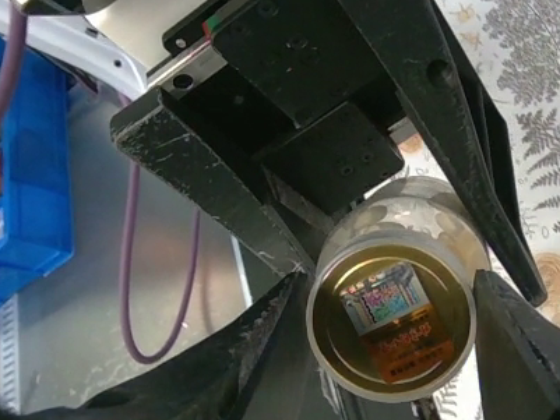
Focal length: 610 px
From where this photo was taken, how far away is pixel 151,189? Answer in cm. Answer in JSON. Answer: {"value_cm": 71.8}
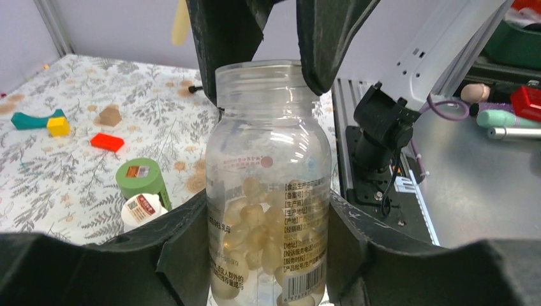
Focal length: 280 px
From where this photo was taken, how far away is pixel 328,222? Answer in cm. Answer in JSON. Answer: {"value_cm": 11.2}
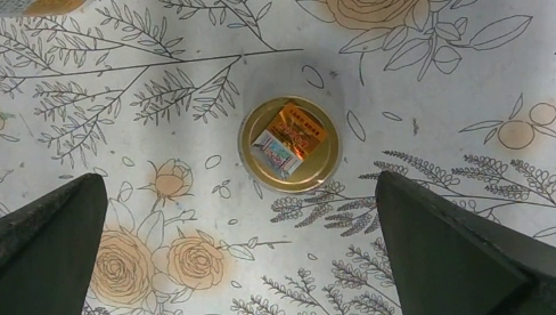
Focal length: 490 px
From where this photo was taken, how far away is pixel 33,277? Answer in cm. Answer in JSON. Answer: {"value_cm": 9.9}
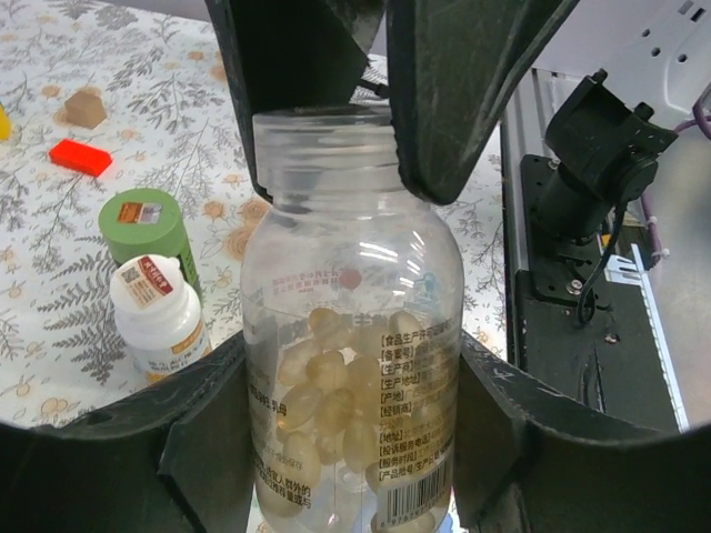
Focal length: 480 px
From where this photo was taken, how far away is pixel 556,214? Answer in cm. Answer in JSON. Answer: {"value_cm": 45.2}
